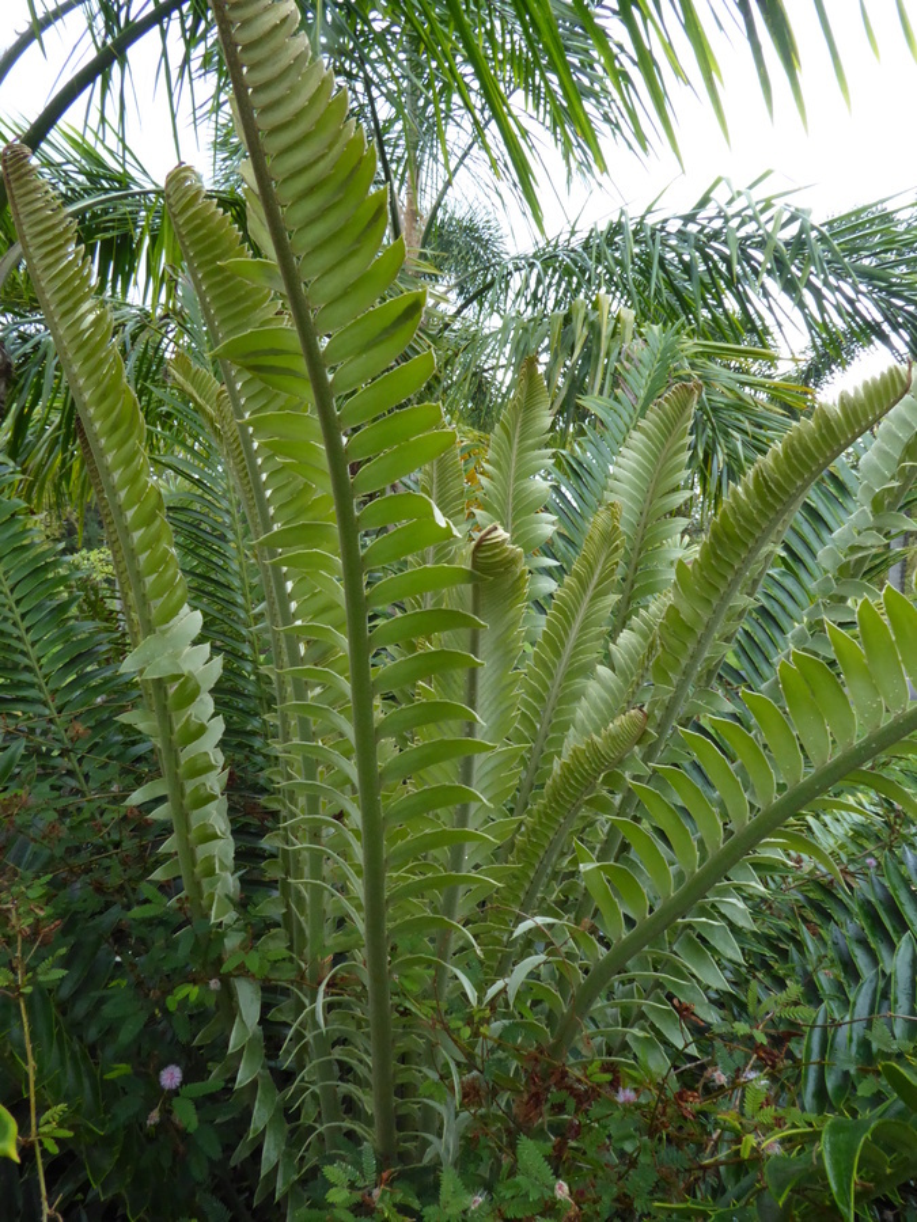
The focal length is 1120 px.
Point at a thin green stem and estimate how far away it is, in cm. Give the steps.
Pixel: (463, 809)
Edge pixels: (443, 997), (480, 589)
Span in pixels = sqrt((480 - 443)^2 + (997 - 589)^2) = 410 px
True span ≈ 60.0 cm
Depth = focal length * true span / span in pixels = 1120 * 60.0 / 410 = 163.9 cm
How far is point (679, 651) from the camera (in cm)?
167.7
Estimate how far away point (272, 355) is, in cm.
123.9
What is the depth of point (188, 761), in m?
1.628
